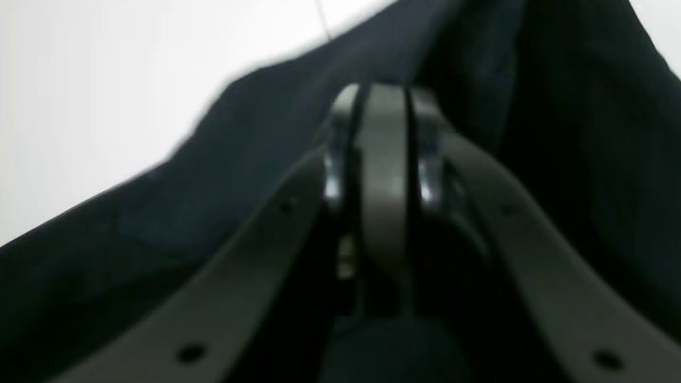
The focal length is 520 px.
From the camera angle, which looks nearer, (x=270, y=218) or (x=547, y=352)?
(x=547, y=352)

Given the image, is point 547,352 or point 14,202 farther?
point 14,202

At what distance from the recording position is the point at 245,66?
0.926 ft

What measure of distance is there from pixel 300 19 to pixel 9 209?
0.849 ft

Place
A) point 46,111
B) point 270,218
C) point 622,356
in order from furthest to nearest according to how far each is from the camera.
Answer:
point 46,111
point 270,218
point 622,356

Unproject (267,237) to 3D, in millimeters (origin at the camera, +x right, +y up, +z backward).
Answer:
(-11, -7, -81)

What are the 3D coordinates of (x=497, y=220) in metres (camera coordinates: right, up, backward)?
(0.024, -0.005, -0.079)

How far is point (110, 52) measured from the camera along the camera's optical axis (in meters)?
0.337

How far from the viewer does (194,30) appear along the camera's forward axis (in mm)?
302

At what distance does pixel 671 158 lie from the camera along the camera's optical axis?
6.51 inches

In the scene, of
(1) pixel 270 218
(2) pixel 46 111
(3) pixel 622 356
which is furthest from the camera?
(2) pixel 46 111

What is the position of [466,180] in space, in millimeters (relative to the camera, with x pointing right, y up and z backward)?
(22, 2, -89)

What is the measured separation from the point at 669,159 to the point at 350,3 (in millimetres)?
158

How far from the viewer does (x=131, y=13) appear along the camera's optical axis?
1.076ft

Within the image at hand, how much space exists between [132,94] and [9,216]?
0.141 m

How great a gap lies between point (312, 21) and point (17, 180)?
0.251 m

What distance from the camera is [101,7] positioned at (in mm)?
342

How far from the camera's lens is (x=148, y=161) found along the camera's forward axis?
0.318 m

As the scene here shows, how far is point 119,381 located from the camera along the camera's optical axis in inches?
2.21

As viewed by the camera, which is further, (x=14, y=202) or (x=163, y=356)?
(x=14, y=202)

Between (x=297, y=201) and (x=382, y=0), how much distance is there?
181 mm

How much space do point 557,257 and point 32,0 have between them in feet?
1.365

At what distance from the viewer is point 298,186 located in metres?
0.093
